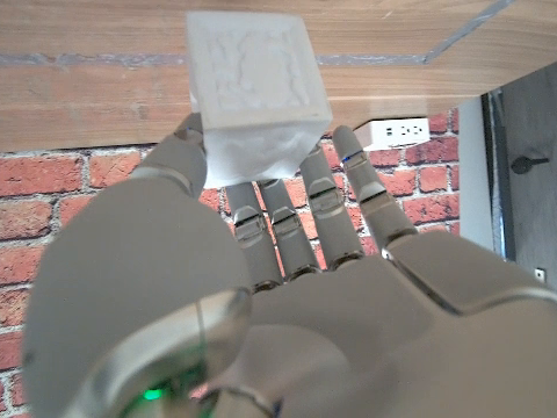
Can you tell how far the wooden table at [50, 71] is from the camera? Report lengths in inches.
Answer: 9.3
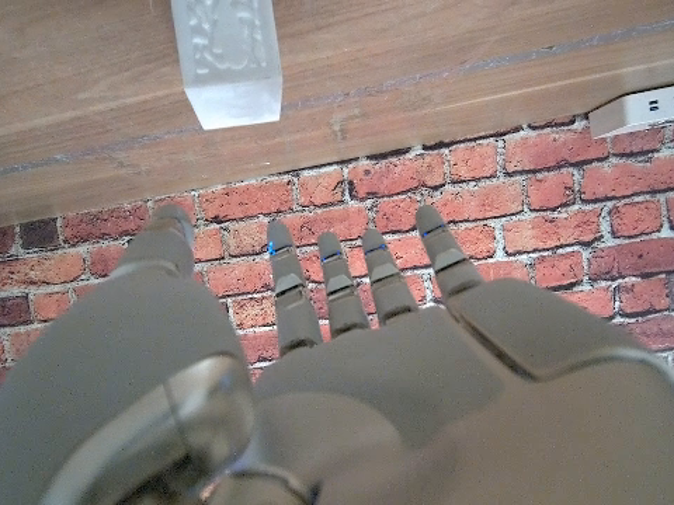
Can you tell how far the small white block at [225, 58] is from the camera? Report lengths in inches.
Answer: 6.5
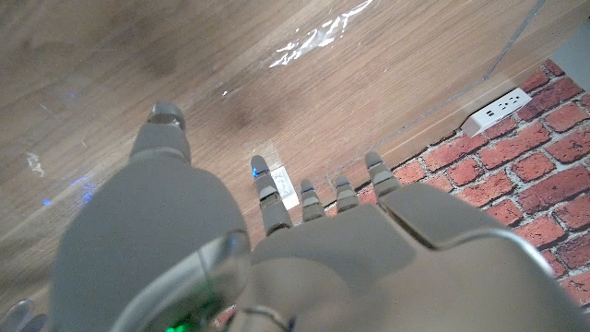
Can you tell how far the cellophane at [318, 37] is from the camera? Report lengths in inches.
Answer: 7.2
